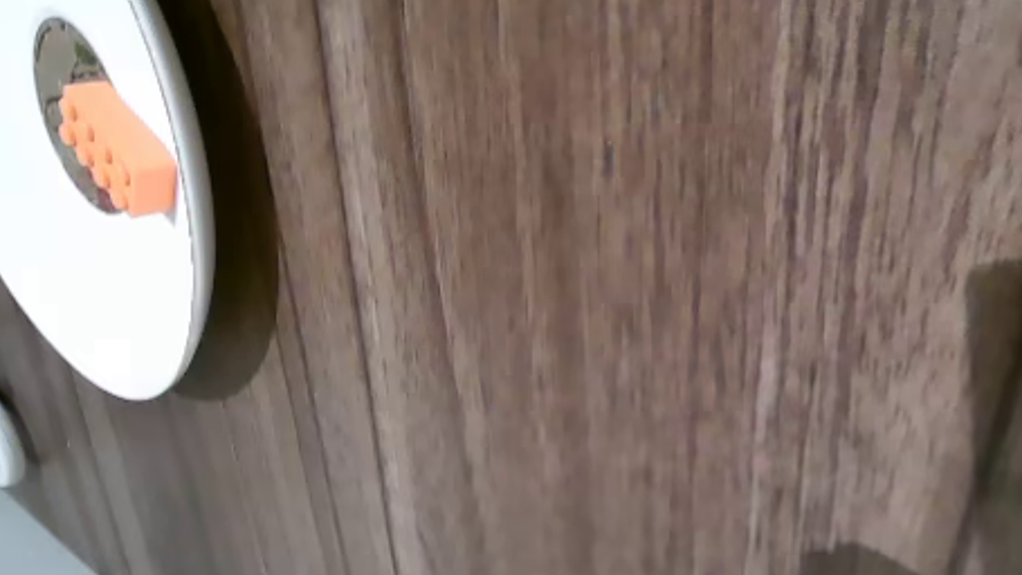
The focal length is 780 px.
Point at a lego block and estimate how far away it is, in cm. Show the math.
Pixel: (133, 167)
Endpoints: (64, 88), (170, 210)
Size in the image = √((170 − 64)² + (210 − 88)²) = 162 px
Real size ≈ 4.4 cm
Depth = focal length × real size ÷ size in the image = 780 × 4.4 ÷ 162 = 21.2 cm
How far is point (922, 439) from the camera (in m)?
0.117
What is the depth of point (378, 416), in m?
0.208
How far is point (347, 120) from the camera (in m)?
0.174
